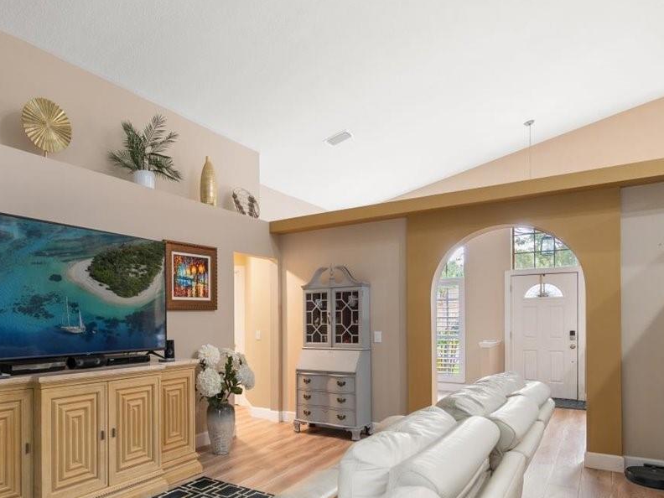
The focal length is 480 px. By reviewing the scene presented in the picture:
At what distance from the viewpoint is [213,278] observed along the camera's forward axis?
475cm

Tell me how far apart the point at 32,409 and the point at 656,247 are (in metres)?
4.93

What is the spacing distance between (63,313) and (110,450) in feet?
3.19

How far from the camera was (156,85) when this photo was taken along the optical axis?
438 cm

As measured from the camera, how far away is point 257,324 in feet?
19.8

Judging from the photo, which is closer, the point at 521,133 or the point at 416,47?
the point at 416,47

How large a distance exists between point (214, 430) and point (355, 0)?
365 centimetres

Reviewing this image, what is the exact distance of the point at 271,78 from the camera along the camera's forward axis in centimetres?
462

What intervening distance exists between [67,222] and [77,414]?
1.51m

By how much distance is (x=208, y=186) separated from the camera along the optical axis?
4.91 metres

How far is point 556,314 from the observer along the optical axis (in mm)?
8107

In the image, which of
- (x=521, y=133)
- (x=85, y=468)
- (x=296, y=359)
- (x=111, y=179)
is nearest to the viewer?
(x=85, y=468)

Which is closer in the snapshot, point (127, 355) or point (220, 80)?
point (127, 355)

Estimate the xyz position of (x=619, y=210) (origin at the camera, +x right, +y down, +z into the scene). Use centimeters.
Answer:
(229, -25, 474)

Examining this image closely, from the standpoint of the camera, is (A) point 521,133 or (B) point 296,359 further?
(A) point 521,133

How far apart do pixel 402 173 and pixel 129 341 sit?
5.50 m

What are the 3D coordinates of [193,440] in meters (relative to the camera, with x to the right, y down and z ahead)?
(-1.16, 1.59, 3.63)

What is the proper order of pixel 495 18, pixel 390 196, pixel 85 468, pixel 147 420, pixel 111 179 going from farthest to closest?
pixel 390 196
pixel 495 18
pixel 111 179
pixel 147 420
pixel 85 468

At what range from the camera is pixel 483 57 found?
505cm

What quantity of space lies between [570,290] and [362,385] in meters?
4.38

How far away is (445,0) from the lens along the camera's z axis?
4.07m

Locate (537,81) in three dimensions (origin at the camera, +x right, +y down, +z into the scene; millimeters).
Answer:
(1960, -1621, 5812)

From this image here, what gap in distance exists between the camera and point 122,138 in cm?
428
